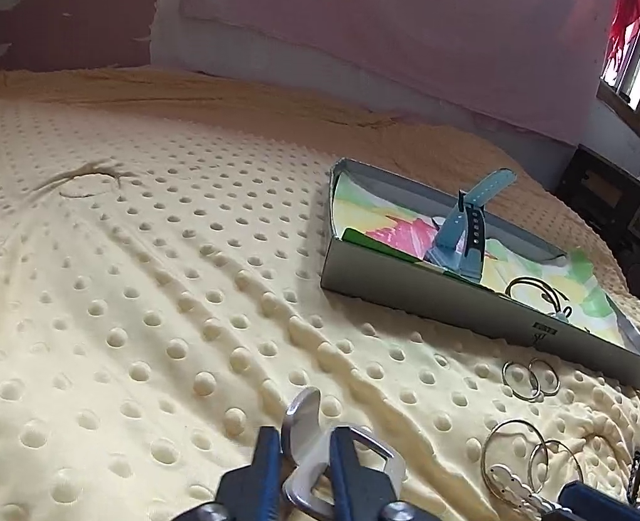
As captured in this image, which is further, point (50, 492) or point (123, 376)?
point (123, 376)

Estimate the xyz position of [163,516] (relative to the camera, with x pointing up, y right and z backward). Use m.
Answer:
(-0.072, -0.046, -0.087)

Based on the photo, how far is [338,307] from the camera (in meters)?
0.23

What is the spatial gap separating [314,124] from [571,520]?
93.3 centimetres

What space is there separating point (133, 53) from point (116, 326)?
1196 mm

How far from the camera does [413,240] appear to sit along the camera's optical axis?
0.36 metres

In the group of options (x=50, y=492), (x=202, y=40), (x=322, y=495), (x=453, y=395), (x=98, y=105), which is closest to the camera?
(x=50, y=492)

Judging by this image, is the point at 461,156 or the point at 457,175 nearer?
the point at 457,175

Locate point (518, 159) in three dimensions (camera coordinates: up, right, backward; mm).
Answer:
(384, 683, -1199)

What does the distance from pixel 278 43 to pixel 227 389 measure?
44.32 inches

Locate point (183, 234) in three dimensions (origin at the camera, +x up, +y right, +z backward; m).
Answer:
(0.020, -0.089, -0.245)

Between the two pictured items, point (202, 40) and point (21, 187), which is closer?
point (21, 187)

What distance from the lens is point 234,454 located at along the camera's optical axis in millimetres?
134

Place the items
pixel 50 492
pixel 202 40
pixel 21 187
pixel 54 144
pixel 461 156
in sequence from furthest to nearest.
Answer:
pixel 202 40, pixel 461 156, pixel 54 144, pixel 21 187, pixel 50 492

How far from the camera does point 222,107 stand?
2.866ft

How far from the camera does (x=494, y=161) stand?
898 mm

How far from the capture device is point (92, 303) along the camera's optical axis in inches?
6.72

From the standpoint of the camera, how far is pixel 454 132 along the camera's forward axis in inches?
40.07

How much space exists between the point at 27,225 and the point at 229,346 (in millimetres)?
176

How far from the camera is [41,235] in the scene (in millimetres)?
204

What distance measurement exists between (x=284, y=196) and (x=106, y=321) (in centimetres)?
20.9

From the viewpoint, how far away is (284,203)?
336 millimetres

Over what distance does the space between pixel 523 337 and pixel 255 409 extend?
0.20 metres
